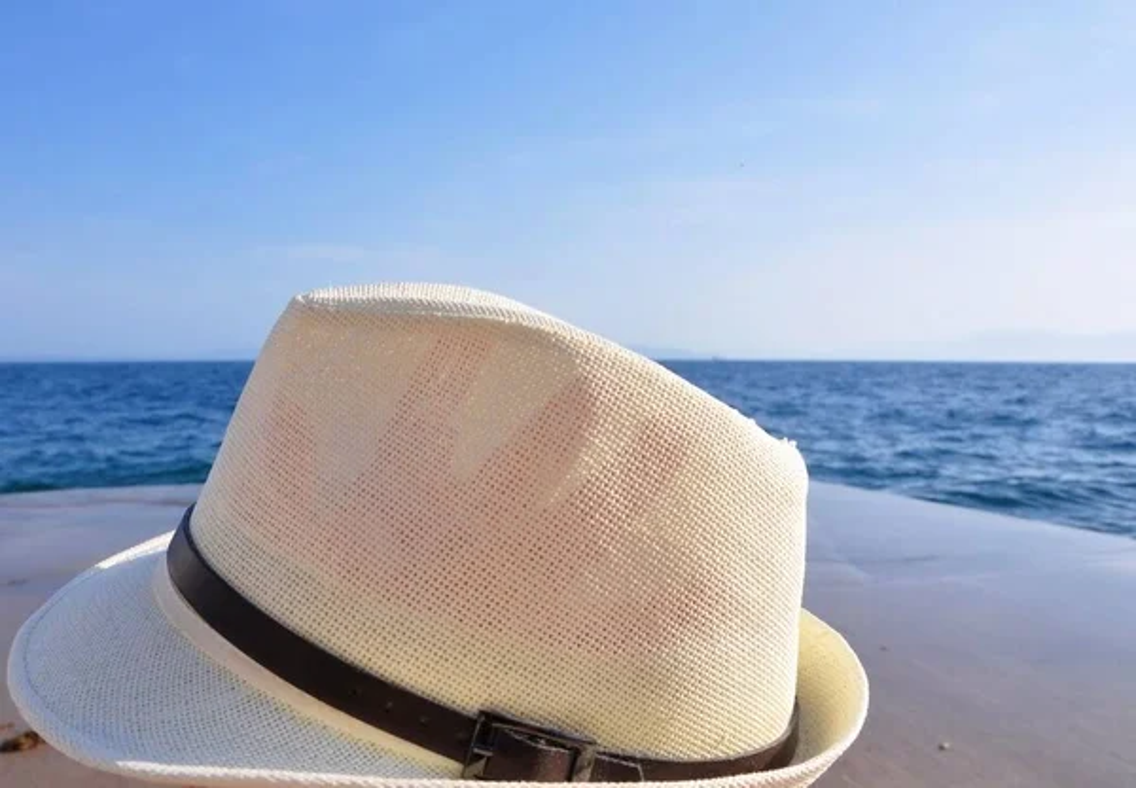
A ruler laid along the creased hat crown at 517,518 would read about 7 in.
